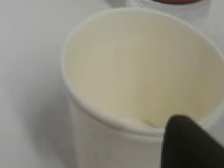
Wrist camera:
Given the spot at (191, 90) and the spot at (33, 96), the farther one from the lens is the spot at (33, 96).
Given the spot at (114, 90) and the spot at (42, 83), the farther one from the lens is the spot at (42, 83).
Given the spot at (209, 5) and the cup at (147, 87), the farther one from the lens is the spot at (209, 5).
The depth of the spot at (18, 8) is 13 inches.
